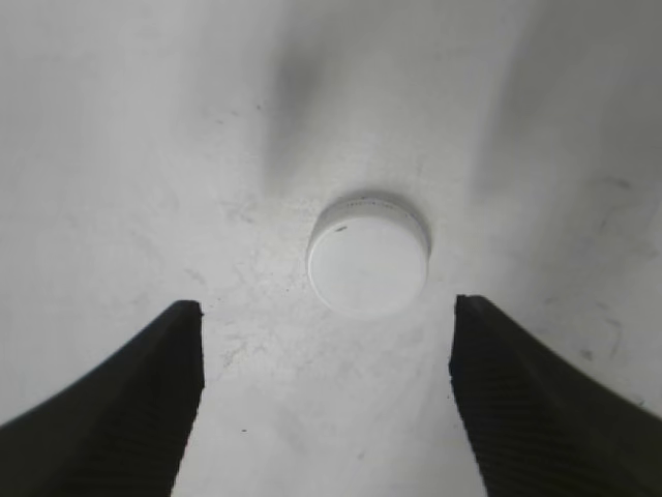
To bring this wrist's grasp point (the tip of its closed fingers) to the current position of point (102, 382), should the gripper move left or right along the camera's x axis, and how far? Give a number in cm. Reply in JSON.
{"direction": "left", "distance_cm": 3.6}

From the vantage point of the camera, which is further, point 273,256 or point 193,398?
point 273,256

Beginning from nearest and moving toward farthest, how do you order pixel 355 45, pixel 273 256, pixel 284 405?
pixel 355 45, pixel 273 256, pixel 284 405

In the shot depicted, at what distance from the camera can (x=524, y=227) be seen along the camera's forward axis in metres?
0.158

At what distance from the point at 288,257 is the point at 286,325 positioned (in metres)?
0.029

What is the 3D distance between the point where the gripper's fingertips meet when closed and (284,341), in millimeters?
73

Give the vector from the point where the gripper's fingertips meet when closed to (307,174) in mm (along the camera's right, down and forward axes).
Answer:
(-7, -43, 40)

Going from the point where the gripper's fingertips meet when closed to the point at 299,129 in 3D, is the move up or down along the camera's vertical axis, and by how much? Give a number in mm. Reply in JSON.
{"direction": "up", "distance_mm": 56}

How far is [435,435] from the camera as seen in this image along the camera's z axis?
198 millimetres

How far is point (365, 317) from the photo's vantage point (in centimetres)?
17.0

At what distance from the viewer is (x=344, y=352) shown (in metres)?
0.189

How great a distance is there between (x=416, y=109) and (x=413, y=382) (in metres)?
0.101

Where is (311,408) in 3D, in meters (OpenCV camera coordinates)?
(-0.009, 0.071, 0.202)

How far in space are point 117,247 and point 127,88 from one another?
0.058 metres

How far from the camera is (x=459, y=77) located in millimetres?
142

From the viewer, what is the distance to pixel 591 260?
0.522 ft

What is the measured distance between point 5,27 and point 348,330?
14.6cm

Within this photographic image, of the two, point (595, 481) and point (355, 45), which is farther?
point (355, 45)

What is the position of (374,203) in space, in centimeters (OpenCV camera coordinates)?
(1.3, -0.8, 16.1)

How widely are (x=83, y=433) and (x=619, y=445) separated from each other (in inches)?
2.76

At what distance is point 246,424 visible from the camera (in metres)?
0.210

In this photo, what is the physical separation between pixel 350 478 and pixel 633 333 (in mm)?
125

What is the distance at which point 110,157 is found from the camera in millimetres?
168

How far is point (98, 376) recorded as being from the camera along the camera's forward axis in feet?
0.276

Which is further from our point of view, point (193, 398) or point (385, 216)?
point (385, 216)

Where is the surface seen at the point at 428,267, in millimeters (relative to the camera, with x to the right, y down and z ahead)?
(32, 13, 169)

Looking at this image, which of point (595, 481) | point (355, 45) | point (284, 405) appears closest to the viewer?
point (595, 481)
